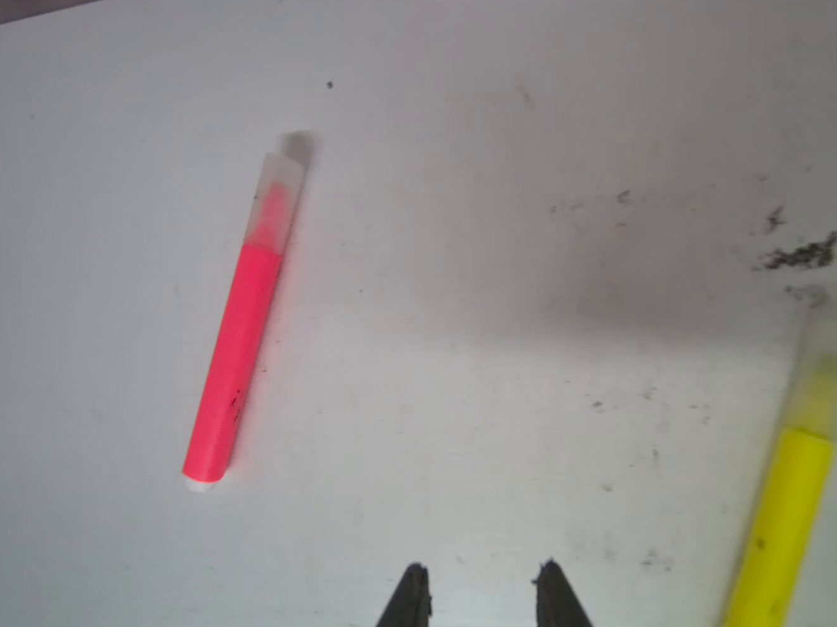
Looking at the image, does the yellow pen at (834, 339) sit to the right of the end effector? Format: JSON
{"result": true}
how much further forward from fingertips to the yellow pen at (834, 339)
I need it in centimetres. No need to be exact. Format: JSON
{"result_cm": 7}
